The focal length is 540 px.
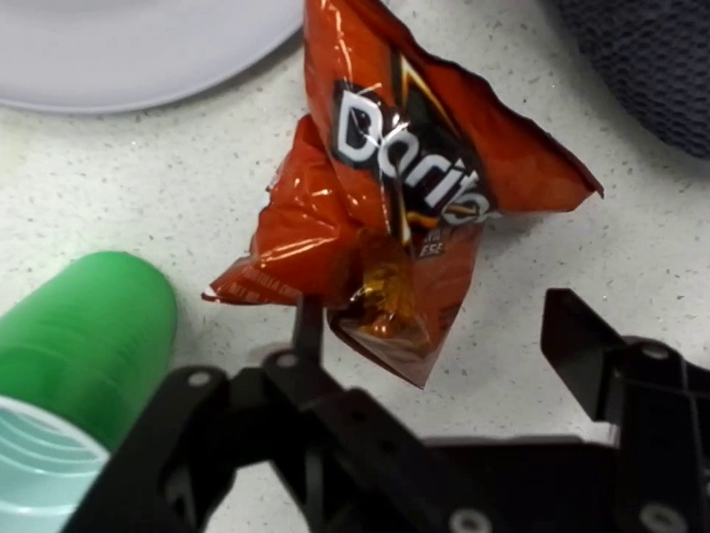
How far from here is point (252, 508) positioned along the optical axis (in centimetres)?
33.8

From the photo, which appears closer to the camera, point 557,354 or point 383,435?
point 383,435

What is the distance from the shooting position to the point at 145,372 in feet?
0.658

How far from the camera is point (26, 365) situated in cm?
16.0

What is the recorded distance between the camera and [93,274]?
22.9 cm

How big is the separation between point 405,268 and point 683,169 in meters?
0.145

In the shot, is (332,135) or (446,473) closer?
(446,473)

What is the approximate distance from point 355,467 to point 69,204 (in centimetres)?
21.0

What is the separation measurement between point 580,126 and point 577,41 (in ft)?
0.144

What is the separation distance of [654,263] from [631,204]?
0.118 ft

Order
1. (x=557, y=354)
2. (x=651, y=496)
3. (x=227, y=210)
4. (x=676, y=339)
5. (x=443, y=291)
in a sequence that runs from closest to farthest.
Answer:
1. (x=651, y=496)
2. (x=557, y=354)
3. (x=443, y=291)
4. (x=227, y=210)
5. (x=676, y=339)

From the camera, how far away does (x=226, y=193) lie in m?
0.240

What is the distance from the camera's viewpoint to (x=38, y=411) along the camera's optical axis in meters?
0.143

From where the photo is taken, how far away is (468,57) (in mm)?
218

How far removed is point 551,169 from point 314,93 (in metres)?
0.087

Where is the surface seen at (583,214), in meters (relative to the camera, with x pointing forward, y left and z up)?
(0.254, -0.106, 0.024)

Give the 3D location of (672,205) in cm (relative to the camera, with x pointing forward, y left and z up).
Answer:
(25.4, -14.6, 2.8)

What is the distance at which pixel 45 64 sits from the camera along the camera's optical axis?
202 mm

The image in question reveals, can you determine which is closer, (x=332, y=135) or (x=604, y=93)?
(x=332, y=135)

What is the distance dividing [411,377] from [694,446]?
16.5 cm

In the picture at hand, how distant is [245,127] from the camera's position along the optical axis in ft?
0.743

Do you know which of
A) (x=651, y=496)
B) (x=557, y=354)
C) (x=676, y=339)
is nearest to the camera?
(x=651, y=496)

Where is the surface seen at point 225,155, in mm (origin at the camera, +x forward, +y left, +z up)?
(232, 56, 48)
